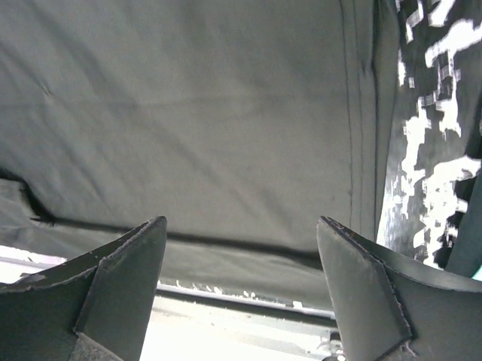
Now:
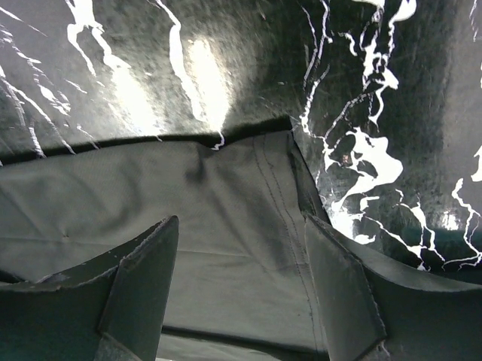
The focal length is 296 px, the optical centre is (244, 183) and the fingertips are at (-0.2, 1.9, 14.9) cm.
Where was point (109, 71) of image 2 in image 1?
out of view
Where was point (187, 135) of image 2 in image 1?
out of view
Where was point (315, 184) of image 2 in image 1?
out of view
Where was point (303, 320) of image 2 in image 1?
[338, 205]
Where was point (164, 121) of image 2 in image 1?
out of view
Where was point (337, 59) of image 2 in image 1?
out of view
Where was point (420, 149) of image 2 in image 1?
out of view
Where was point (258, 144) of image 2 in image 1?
out of view
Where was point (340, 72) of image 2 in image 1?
out of view
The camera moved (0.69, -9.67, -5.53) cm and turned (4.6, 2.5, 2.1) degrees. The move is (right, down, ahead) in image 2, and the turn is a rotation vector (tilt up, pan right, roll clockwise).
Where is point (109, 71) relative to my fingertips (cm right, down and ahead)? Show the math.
In image 1: out of view, so can't triangulate
Depth ≈ 15.9 cm
Right of the camera = (x − centre x) × depth ÷ focal length = (109 − 244) × 15.9 ÷ 296 = -7.3 cm
Down from the camera = (y − centre y) × depth ÷ focal length = (71 − 183) × 15.9 ÷ 296 = -6.0 cm
From the fingertips = (right, down, depth) − fingertips = (-7.3, -6.0, 15.9) − (-0.2, 1.9, 14.9) = (-7.1, -7.9, 1.0) cm
Is that point where the fingertips would close? no
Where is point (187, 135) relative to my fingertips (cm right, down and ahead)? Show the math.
In image 1: out of view, so can't triangulate
Depth ≈ 17.5 cm
Right of the camera = (x − centre x) × depth ÷ focal length = (187 − 244) × 17.5 ÷ 296 = -3.4 cm
Down from the camera = (y − centre y) × depth ÷ focal length = (135 − 183) × 17.5 ÷ 296 = -2.8 cm
From the fingertips = (right, down, depth) − fingertips = (-3.4, -2.8, 17.5) − (-0.2, 1.9, 14.9) = (-3.2, -4.7, 2.6) cm
Is that point where the fingertips would close? no
